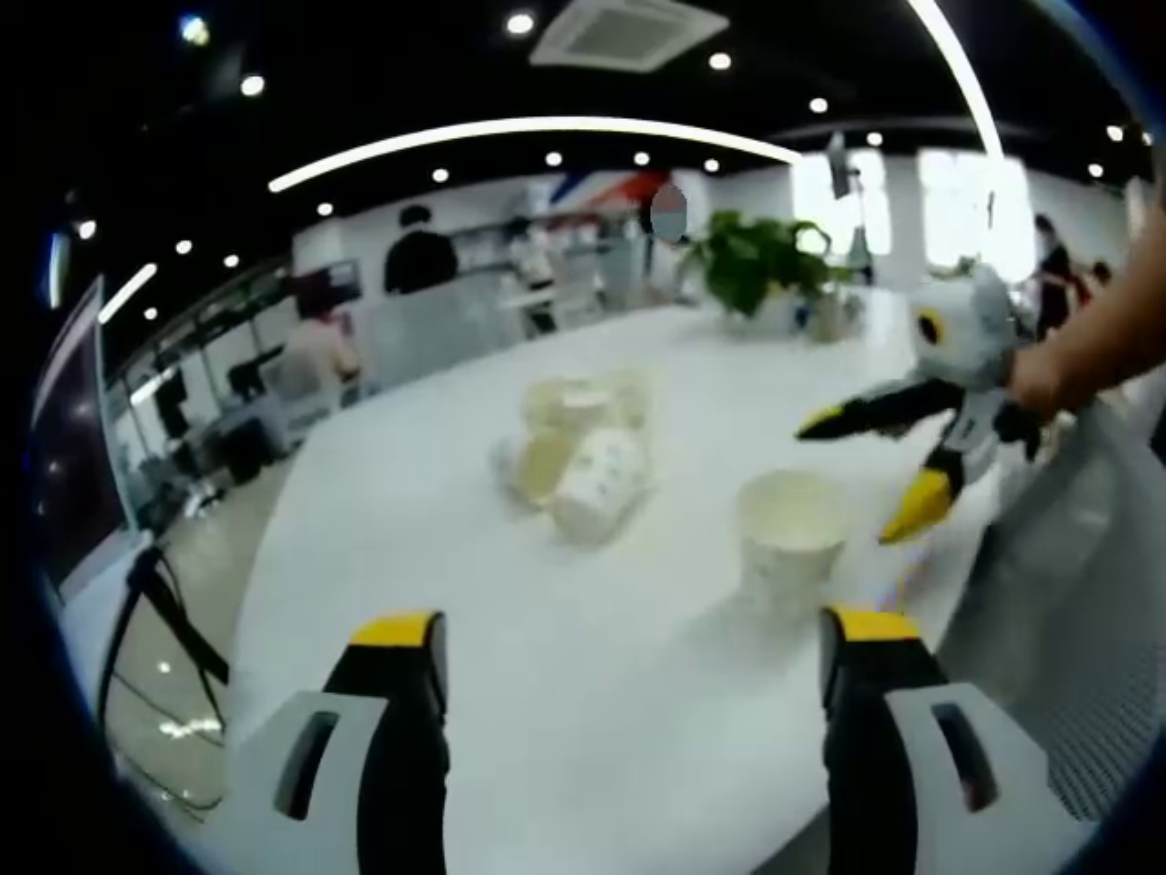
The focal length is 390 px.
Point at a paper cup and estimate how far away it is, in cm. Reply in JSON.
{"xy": [605, 478], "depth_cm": 30.9}
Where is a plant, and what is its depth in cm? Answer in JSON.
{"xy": [751, 259], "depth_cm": 69.8}
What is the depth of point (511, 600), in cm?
27.1
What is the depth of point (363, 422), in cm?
76.3
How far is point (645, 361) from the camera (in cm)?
76.9
